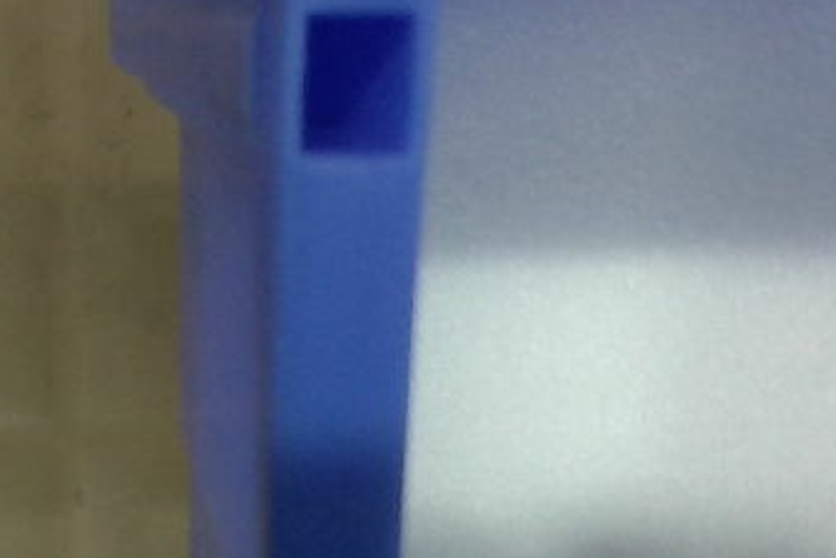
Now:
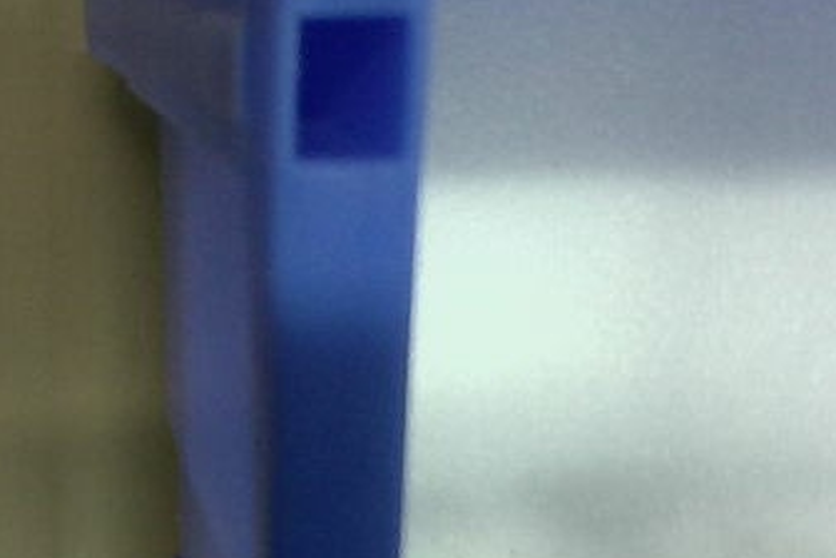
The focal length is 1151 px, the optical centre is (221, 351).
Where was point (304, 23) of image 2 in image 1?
moved
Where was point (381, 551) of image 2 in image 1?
on the gripper
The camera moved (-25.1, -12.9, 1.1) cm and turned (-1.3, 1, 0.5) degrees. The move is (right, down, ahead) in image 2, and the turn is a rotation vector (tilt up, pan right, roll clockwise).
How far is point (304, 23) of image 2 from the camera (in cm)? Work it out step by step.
Same point in image 1: it moved, so can't triangulate
Estimated depth ≈ 8.9 cm
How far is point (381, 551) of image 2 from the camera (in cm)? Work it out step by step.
Same point in image 1: it moves with the camera, so can't triangulate
Estimated depth ≈ 10.3 cm
